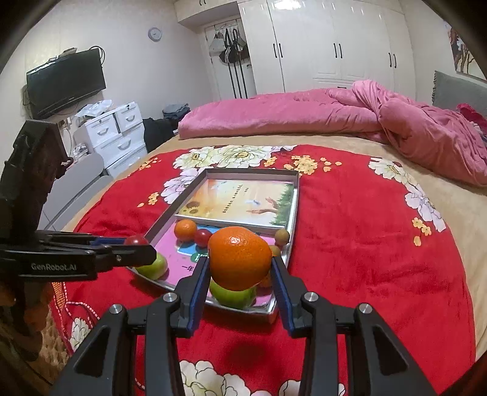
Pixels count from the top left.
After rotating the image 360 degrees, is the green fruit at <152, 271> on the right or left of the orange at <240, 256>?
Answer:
Left.
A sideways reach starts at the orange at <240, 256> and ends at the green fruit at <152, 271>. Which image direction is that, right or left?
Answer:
Left.
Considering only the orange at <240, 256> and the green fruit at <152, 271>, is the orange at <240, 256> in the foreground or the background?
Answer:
The foreground.
